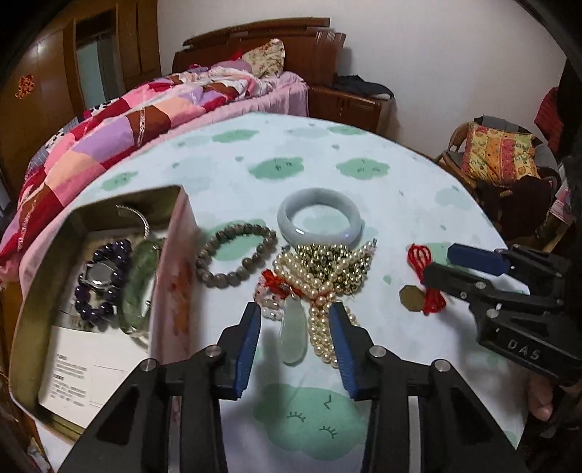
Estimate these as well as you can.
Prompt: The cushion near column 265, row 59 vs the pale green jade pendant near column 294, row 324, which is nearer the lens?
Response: The pale green jade pendant

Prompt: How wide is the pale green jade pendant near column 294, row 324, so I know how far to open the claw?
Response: 1.6cm

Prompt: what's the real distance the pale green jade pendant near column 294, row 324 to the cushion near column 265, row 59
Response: 180.4cm

